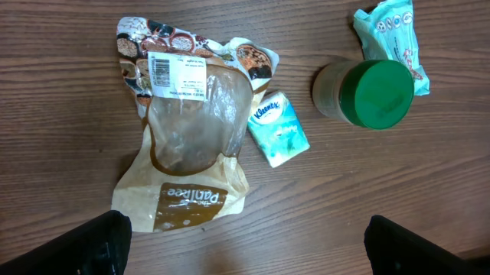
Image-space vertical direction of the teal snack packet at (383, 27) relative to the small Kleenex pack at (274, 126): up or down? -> Up.
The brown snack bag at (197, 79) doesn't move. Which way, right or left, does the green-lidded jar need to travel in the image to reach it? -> Left.
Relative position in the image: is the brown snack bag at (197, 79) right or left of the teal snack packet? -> Left.
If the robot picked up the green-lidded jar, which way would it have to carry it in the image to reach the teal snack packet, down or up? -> Up.
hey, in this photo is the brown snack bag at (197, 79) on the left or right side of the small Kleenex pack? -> Left.
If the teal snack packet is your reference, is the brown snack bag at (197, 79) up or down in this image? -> Down.
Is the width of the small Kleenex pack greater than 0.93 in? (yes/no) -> Yes.
